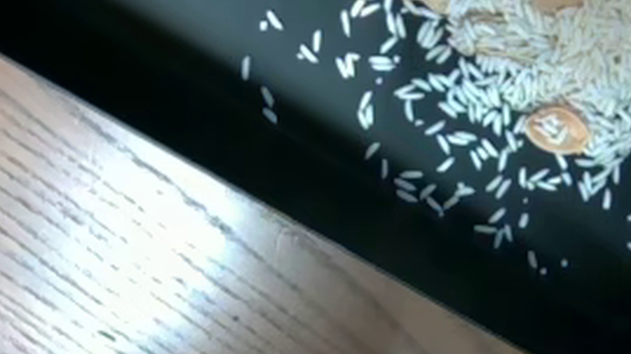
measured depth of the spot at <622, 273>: 23.6 centimetres
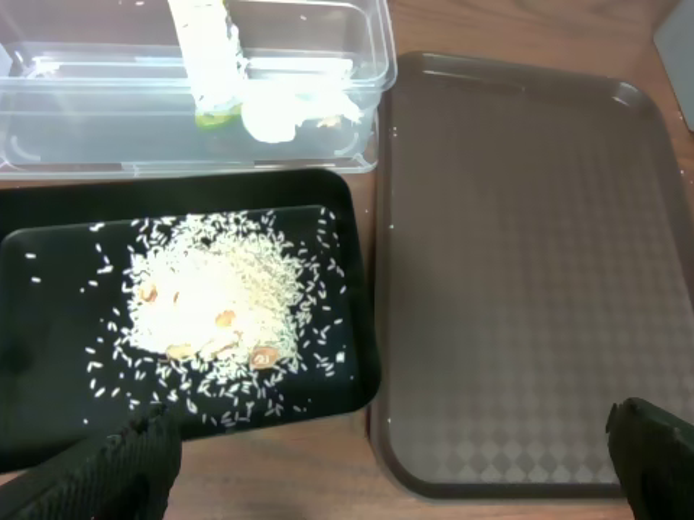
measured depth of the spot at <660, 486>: 7.6 centimetres
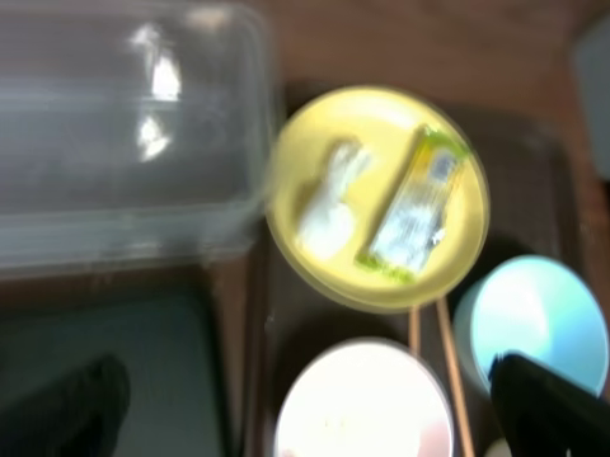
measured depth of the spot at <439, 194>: 33.1 centimetres
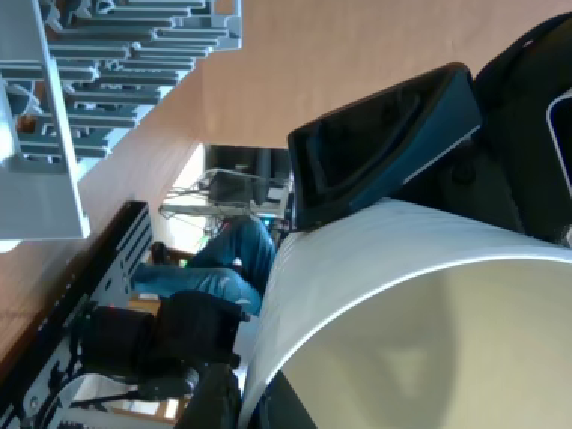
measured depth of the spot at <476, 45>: 79.0 centimetres
